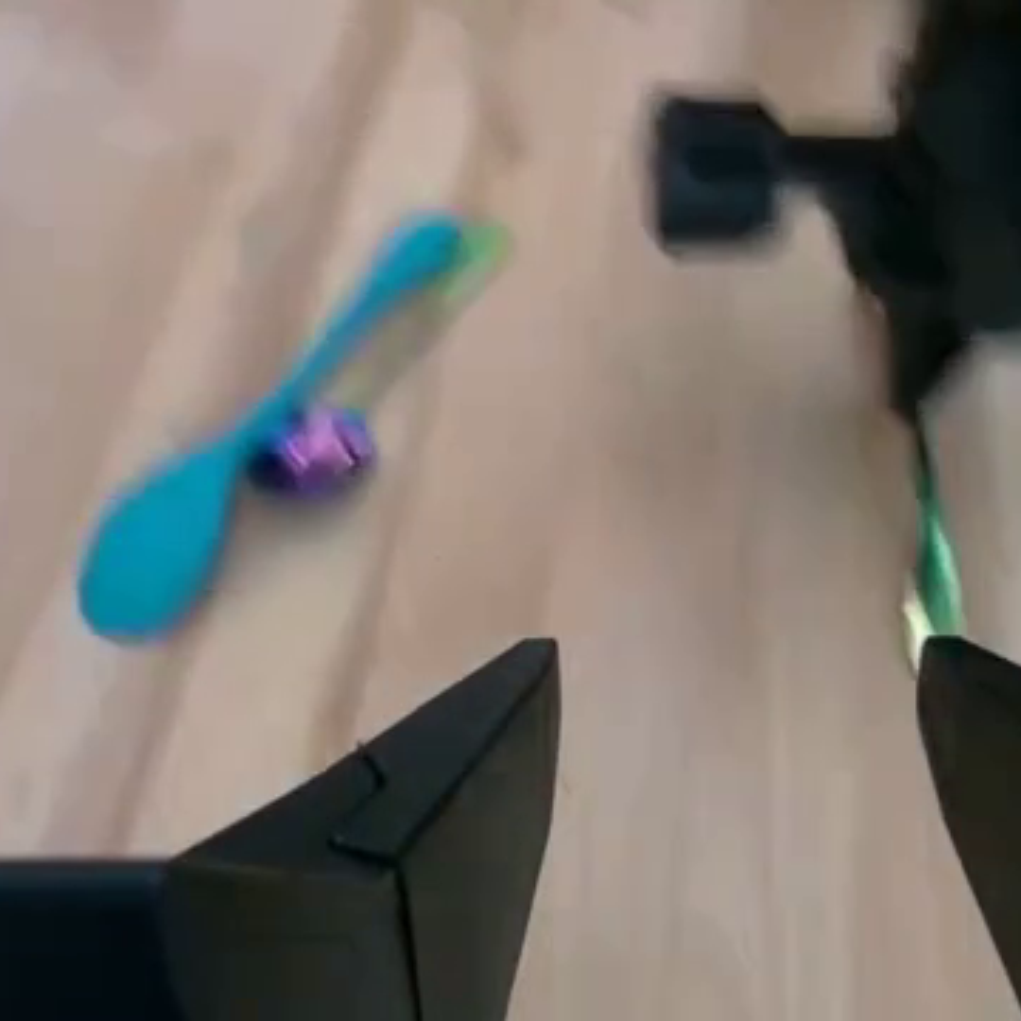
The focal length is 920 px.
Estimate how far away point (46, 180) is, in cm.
29.5
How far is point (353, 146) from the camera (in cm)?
31.2
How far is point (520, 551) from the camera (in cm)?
25.7
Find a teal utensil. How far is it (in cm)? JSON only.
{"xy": [154, 548], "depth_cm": 24.4}
